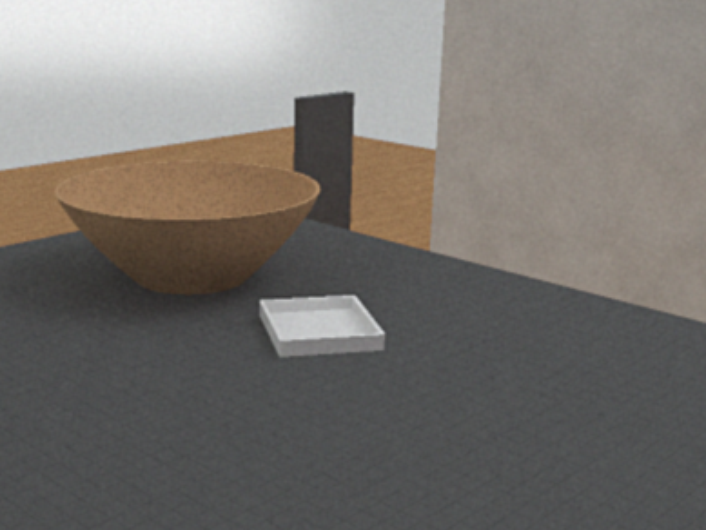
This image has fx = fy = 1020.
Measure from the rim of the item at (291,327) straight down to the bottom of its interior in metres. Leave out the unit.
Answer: 0.008
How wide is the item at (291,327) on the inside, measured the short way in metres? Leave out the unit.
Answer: 0.057
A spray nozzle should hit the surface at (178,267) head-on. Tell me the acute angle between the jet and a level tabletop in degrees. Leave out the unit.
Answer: 41
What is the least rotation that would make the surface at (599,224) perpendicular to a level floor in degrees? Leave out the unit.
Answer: 0
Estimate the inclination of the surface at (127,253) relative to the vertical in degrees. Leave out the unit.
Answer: 39
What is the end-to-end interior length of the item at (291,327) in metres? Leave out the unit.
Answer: 0.066
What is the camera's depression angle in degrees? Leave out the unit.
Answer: 17
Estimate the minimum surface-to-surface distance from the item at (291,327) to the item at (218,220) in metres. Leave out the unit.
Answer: 0.033
